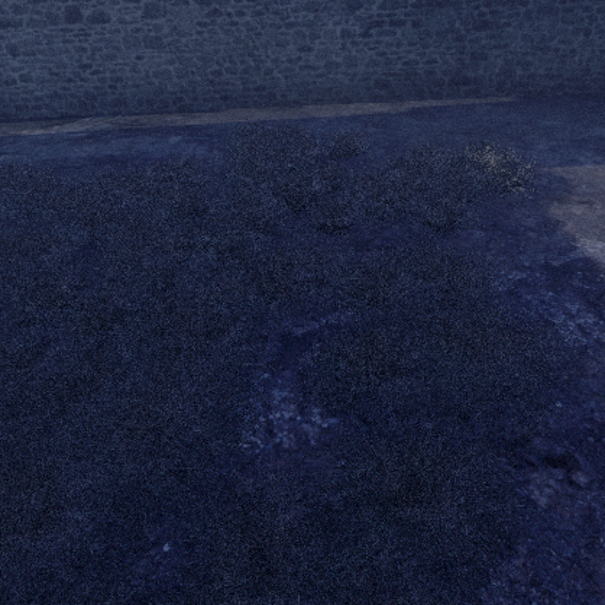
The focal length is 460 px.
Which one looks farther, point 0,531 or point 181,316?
point 181,316

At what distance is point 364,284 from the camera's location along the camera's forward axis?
5.00m

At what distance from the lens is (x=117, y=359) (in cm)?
455

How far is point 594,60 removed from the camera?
404 inches

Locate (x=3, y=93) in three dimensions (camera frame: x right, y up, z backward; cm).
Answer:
(-699, 499, -1136)

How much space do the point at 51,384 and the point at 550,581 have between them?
13.3 feet

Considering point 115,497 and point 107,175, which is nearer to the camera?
point 115,497

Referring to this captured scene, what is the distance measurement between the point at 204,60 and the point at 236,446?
32.1 ft

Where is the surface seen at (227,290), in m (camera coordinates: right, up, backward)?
(-0.77, 0.15, -5.07)

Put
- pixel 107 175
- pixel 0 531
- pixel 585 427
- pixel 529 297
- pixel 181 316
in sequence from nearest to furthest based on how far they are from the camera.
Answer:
pixel 0 531 < pixel 585 427 < pixel 181 316 < pixel 529 297 < pixel 107 175

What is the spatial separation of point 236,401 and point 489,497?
82.5 inches

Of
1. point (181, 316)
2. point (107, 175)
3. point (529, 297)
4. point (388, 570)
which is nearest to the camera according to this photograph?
point (388, 570)

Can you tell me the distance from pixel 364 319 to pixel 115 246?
3342 mm

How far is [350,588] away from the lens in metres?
2.77

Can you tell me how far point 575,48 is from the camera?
10.1m

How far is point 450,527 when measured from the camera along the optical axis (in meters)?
2.87

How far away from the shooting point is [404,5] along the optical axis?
975 cm

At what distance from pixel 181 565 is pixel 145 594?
0.79ft

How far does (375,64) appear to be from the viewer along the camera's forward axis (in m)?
10.6

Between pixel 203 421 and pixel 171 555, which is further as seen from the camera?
pixel 203 421

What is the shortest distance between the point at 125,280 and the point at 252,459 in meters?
2.61

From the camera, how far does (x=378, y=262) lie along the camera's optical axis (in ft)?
17.3

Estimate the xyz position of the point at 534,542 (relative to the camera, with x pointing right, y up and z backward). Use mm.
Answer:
(1609, -1637, -3150)
